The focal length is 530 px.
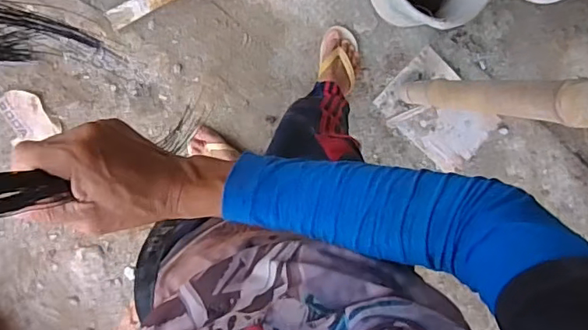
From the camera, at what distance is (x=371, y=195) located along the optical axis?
1.276 feet

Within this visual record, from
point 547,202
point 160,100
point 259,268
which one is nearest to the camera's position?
point 259,268

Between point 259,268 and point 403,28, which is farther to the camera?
point 403,28

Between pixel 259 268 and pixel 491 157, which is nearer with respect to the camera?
pixel 259 268

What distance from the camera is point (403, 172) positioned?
395 millimetres

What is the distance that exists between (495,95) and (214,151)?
0.70 metres

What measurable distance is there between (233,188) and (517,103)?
571 mm

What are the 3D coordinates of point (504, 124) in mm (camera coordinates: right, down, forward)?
(566, -111, 1427)

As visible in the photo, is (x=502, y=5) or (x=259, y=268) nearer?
(x=259, y=268)

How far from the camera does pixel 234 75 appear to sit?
1339 millimetres

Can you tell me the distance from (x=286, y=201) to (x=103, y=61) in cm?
102.8

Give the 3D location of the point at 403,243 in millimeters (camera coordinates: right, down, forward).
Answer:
(79, 56, 390)

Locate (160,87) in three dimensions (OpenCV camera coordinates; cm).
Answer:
(-33.7, -19.7, 131.2)

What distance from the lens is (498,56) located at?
1413 mm

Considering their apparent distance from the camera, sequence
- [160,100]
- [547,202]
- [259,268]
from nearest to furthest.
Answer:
[259,268], [160,100], [547,202]

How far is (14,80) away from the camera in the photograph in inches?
49.45

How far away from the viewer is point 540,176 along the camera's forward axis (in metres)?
1.46

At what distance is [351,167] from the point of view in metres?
0.41

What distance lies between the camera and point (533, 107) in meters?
0.77

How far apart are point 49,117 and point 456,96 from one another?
0.97m

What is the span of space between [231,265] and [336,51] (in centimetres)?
93.6

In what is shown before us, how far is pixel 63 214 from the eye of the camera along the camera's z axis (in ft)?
1.31

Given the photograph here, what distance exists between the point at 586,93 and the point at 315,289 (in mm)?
470
